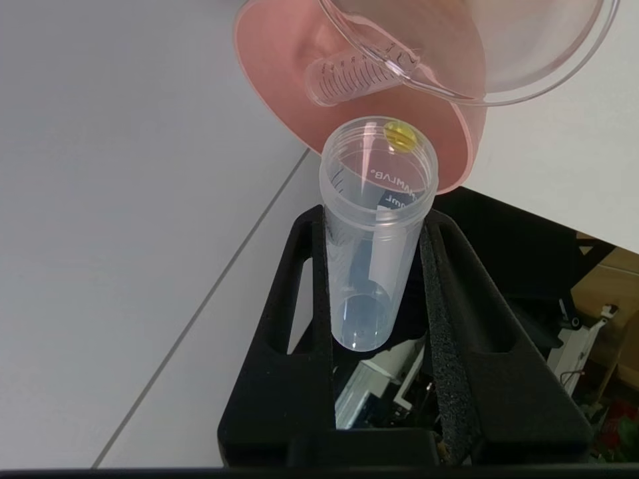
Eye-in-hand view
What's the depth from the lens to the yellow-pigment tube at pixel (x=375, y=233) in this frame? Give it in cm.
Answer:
11.5 centimeters
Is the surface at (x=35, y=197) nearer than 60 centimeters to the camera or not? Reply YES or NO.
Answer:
YES
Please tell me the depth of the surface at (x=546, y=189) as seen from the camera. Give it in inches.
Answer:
12.7 inches
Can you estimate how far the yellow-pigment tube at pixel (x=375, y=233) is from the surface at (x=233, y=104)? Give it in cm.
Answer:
27.9 centimeters
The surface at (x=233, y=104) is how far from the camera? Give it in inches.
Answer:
14.0 inches
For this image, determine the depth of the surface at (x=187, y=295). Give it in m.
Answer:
0.404 meters
